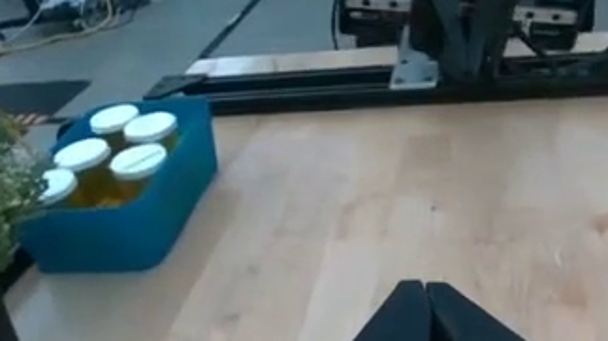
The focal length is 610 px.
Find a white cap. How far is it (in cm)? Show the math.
Position in the image: (138, 161)
Endpoints: (114, 175), (164, 149)
Span in the image = sqrt((164 - 114)^2 + (175 - 149)^2) = 56 px
Actual span: about 4.4 cm
Distance = focal length * actual span / span in the image = 610 * 4.4 / 56 = 47.9 cm
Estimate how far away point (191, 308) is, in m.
0.44
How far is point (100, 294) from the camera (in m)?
0.47
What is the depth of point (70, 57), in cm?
355.3
